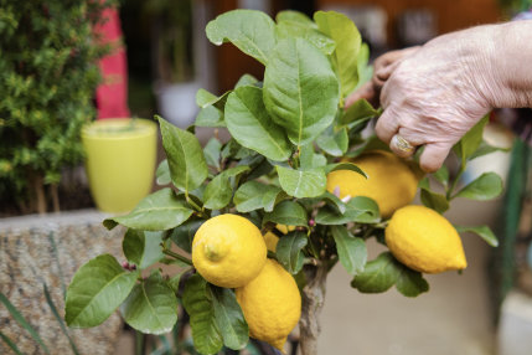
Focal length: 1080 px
I want to know how far the small plant at column 270, row 196 is from the camera. Tell me briefly.
Close to 1.07 meters.
what's the real distance pixel column 308, row 286 to the lemon at column 378, row 181
Tell me briefly.
About 0.13 meters.
Distance of the yellow flower pot at column 119, row 161 from the lens? Answer in a sentence.
It's about 1.45 meters away.
Not the pixel distance, the real one: how far is pixel column 89, row 51 from the small plant at column 270, row 196? Tell me briefly.
roughly 0.53 meters
So which is further, the white stone block at column 530, row 337 or the lemon at column 378, row 181? Tell me briefly.
the white stone block
How far is the yellow flower pot at column 119, row 161 from the white stone block at column 530, row 337? Tell me briefly.
Roughly 1.16 meters in a straight line.
How far away does pixel column 308, row 286 sit from the point where this was shot? Answer in a sentence.
It's 1.16 meters away.
Compute the depth of pixel column 109, row 235 in camera coordinates. Tell me briefly.
Depth: 1.39 meters.
